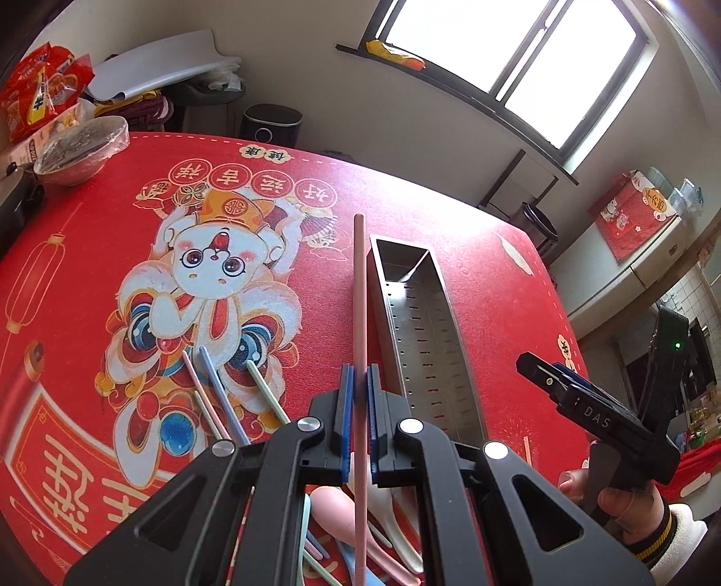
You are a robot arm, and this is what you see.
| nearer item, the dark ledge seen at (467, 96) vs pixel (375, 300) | pixel (375, 300) |
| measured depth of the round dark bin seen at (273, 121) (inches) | 32.8 |
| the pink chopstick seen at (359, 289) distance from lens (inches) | 5.2 |
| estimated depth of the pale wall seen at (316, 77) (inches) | 33.6 |
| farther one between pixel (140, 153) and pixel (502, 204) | pixel (502, 204) |
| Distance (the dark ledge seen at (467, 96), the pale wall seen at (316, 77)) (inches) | 26.5 |
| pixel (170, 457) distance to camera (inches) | 6.6 |
